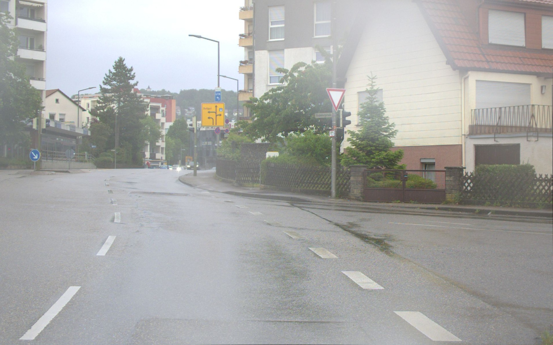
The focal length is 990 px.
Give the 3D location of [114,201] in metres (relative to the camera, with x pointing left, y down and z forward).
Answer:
(4.23, 0.87, 26.10)

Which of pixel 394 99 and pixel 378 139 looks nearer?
pixel 378 139

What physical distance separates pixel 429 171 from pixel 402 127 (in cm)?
227

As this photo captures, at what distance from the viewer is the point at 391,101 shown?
32.3 metres

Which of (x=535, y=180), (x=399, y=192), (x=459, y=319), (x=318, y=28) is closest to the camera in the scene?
(x=459, y=319)

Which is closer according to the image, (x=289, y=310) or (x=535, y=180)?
(x=289, y=310)

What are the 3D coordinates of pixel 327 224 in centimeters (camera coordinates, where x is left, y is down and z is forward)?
(-108, 114, 2022)

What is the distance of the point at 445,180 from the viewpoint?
111ft

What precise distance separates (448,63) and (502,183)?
21.7 ft

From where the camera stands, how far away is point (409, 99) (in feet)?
117

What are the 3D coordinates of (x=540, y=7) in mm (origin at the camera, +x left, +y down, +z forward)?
(-9305, -5620, 34575)

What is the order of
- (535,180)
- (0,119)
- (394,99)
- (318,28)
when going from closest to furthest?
(535,180) < (394,99) < (318,28) < (0,119)

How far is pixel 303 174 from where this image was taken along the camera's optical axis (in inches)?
1329

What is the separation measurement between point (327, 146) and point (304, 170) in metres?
3.05

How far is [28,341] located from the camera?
7.82 m

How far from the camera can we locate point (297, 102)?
42643mm

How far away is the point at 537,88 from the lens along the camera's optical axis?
33.7m

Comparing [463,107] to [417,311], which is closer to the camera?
[417,311]

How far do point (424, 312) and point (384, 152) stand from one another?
22507mm

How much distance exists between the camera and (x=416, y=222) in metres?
21.1

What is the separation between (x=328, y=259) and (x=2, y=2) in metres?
67.3

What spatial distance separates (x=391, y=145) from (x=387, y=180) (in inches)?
44.6

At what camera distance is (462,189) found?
94.4 feet
